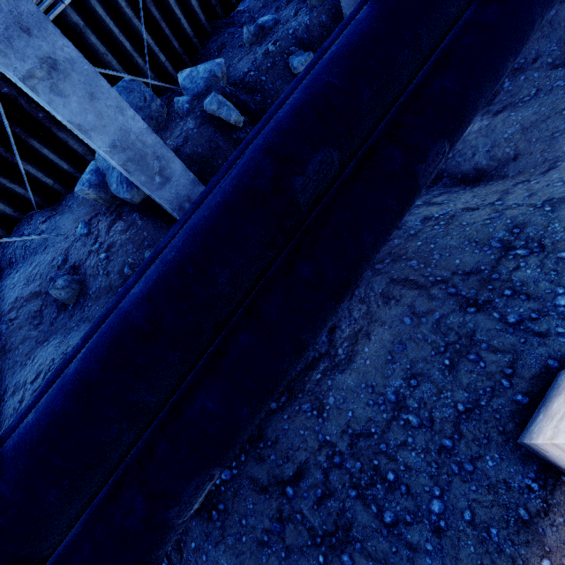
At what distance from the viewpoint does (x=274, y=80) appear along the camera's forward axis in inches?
235

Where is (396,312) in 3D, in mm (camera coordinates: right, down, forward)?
(1155, 299, 2854)

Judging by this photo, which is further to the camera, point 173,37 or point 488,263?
point 173,37

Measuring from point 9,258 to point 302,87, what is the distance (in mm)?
7410

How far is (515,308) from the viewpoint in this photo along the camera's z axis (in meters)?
2.45

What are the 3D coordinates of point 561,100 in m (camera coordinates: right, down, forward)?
(3.96, -2.59, 4.01)

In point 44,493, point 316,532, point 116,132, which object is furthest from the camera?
point 116,132

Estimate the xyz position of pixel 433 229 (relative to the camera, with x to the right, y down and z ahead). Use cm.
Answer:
(184, -64, 345)

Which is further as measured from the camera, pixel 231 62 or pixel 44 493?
pixel 231 62

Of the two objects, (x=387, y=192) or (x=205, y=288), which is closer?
(x=205, y=288)

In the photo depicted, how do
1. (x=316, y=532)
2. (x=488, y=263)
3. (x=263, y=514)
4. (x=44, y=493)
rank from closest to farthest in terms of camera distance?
(x=44, y=493) < (x=316, y=532) < (x=263, y=514) < (x=488, y=263)

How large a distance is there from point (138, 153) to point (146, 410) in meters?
3.10

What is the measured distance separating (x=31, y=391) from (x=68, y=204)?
13.3 feet

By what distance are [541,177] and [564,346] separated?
2.39 metres

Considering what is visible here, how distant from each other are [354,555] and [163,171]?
14.8ft

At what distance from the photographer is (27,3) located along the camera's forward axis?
247 cm

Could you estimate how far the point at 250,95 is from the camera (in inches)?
229

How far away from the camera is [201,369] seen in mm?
2193

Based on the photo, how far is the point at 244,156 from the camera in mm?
2023

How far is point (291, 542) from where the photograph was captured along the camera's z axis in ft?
7.86

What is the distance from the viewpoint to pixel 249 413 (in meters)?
2.10

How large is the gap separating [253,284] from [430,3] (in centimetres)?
248

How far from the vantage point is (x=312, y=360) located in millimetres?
3145
